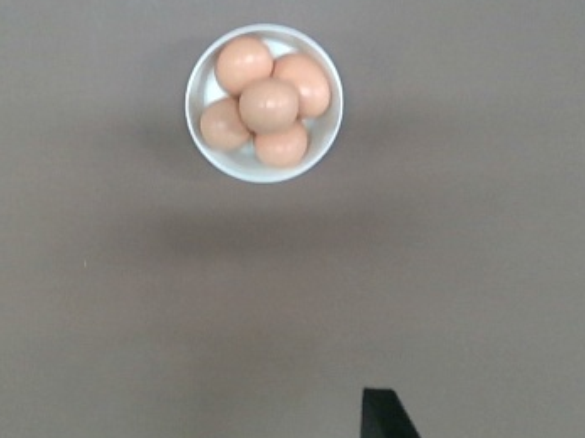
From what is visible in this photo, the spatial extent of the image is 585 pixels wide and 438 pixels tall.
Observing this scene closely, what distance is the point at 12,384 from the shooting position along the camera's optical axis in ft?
2.001

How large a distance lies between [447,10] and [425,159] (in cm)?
12.4

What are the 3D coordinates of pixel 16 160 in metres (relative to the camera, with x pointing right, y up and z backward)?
(-0.238, 0.049, -0.538)

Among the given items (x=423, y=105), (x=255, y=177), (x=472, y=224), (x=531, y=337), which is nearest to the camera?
(x=255, y=177)

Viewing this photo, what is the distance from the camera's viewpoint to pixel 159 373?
2.031ft

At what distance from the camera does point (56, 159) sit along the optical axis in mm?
541

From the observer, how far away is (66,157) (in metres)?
0.541

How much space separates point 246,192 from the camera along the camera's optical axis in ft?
1.859

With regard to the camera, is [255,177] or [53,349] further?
[53,349]

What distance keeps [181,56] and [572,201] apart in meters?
0.361

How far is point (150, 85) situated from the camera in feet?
1.729

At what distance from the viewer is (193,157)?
55.1 cm

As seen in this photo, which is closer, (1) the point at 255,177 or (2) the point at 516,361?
(1) the point at 255,177

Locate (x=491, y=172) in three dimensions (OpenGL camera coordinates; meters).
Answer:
(0.169, 0.041, -0.581)

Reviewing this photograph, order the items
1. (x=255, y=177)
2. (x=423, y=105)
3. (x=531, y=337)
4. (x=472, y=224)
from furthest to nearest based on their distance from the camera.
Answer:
(x=531, y=337) > (x=472, y=224) > (x=423, y=105) > (x=255, y=177)

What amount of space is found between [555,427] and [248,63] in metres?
0.466

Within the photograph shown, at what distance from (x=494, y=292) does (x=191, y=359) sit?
0.933ft

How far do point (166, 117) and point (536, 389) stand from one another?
43.3cm

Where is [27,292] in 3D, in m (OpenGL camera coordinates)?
(-0.241, -0.067, -0.579)

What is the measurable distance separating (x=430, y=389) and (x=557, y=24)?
34.7cm

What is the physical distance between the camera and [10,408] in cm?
61.8

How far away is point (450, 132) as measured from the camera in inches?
22.24
